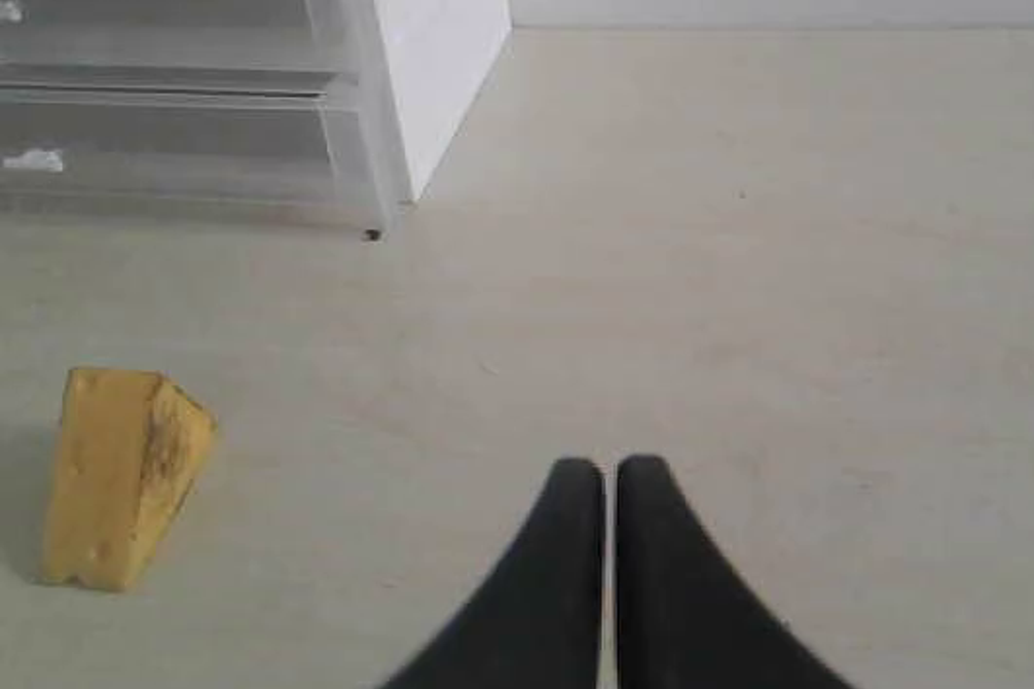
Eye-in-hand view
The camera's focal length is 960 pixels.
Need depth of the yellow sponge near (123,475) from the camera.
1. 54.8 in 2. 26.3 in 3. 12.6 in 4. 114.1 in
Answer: 3. 12.6 in
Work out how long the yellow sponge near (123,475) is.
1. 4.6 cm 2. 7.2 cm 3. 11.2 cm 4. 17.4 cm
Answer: 2. 7.2 cm
